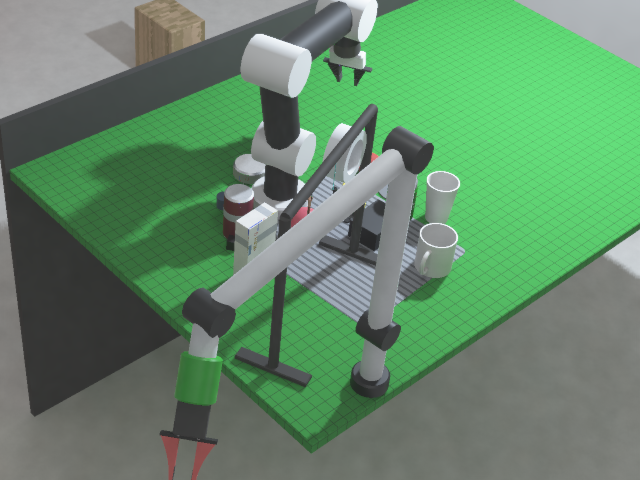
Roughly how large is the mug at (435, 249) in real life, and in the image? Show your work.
Physical size ≈ 12.1 cm
Opposite edges: (430, 276), (441, 224)
Apparent size = sqrt((441 - 430)^2 + (276 - 224)^2) = 53 px
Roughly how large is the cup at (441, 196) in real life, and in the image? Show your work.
Physical size ≈ 11.7 cm
Opposite edges: (439, 222), (444, 172)
Apparent size = sqrt((444 - 439)^2 + (222 - 172)^2) = 50 px
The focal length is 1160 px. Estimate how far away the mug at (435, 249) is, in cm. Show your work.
Depth = focal length * physical size / apparent size = 1160 * 12.1 / 53 = 264.8 cm
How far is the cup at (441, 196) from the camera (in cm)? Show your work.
Depth = focal length * physical size / apparent size = 1160 * 11.7 / 50 = 271.4 cm
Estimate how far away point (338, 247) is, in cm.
261.9
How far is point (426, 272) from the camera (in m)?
2.581
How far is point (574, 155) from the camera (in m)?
2.991
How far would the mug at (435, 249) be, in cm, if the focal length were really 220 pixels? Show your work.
Depth = focal length * physical size / apparent size = 220 * 12.1 / 53 = 50.2 cm
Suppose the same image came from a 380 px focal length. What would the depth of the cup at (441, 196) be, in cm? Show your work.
Depth = focal length * physical size / apparent size = 380 * 11.7 / 50 = 88.9 cm
